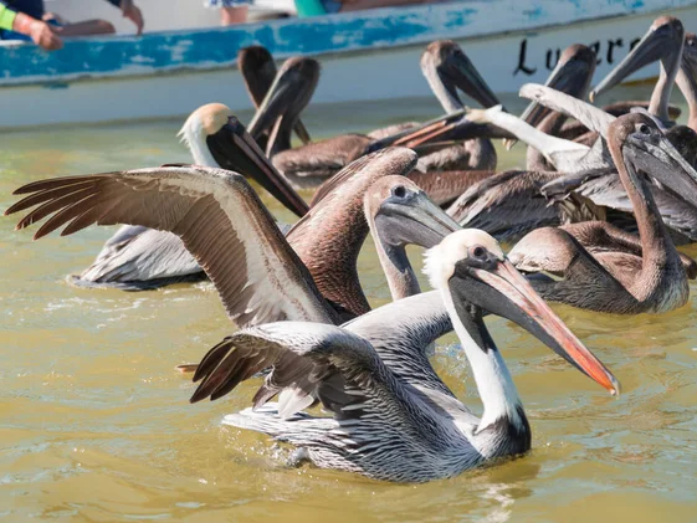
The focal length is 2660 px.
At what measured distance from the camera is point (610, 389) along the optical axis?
697 cm

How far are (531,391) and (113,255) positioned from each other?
135 inches

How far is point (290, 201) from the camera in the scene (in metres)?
12.3

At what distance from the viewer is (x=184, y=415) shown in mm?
8587

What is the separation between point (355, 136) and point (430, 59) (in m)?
1.62

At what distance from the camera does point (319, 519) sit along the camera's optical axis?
22.9 ft

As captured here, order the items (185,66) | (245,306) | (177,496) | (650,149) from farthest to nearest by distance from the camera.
(185,66), (650,149), (245,306), (177,496)

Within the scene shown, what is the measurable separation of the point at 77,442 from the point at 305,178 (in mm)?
7787

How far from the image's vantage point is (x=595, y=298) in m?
10.6

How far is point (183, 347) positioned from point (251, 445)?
203 centimetres

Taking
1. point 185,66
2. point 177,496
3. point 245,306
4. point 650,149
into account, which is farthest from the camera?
point 185,66

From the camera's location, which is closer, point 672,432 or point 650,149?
point 672,432

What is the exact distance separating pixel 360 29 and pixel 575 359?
1304 centimetres

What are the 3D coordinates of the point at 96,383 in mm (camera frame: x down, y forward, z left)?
(428, 9337, 886)

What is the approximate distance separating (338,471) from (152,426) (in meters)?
0.93

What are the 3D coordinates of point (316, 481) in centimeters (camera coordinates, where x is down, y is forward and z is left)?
(62, 755, 9)

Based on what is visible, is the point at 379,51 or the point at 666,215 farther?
the point at 379,51

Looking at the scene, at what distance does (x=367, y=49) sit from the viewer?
20281 mm

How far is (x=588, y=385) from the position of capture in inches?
355

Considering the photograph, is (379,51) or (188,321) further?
(379,51)

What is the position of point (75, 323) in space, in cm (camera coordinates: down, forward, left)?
(25, 1085, 111)

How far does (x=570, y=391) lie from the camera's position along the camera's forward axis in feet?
29.2

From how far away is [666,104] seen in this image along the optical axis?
15.6 meters
